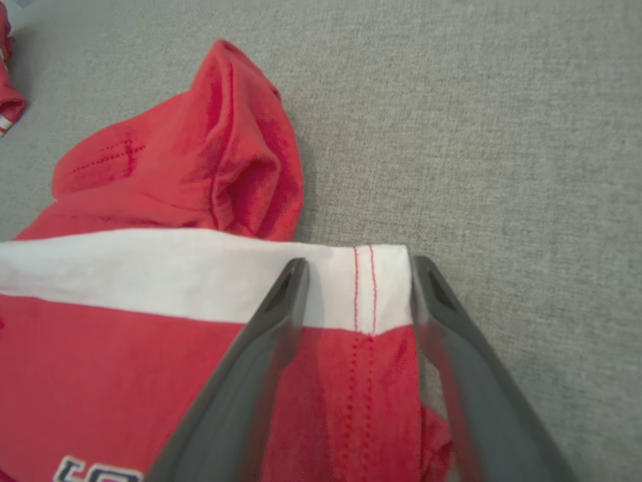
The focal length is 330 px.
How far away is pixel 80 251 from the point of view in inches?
4.88

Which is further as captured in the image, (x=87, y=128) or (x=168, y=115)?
(x=87, y=128)

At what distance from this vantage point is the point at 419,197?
0.117m

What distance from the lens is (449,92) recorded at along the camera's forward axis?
0.126m

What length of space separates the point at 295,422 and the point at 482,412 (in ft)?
0.181

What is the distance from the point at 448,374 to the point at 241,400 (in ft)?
0.145

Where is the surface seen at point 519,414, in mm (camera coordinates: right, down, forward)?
(37, 32, 58)

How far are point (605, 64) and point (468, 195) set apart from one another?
0.069 metres

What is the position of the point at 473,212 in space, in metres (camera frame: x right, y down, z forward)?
(0.052, -0.010, 0.108)

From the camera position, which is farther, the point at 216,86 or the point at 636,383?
the point at 216,86

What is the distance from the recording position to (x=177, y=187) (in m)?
0.115

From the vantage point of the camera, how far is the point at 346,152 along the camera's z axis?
13.5 centimetres

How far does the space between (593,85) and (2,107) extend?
36.9 cm

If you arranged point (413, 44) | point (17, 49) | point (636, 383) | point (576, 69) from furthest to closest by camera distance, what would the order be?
point (17, 49) > point (413, 44) > point (576, 69) > point (636, 383)

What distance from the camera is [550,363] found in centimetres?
8.8

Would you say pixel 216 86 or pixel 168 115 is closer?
pixel 216 86

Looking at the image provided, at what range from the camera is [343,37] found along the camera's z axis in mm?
157

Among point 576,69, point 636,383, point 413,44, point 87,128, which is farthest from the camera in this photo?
point 87,128

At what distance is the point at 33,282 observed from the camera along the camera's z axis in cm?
13.2

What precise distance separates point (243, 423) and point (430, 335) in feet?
0.154

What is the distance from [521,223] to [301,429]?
0.302 ft

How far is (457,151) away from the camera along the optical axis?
0.383 ft

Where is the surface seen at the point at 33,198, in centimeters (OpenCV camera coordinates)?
(-18.0, -2.7, 21.5)
